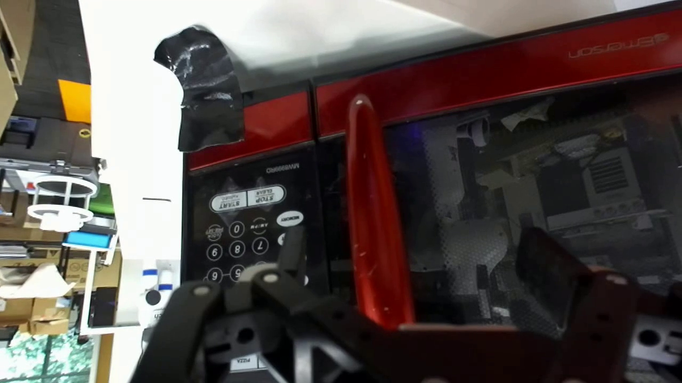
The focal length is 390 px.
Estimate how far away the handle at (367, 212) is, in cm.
21.1
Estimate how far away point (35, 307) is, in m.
3.28
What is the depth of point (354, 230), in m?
0.21
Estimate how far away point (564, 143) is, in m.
0.22
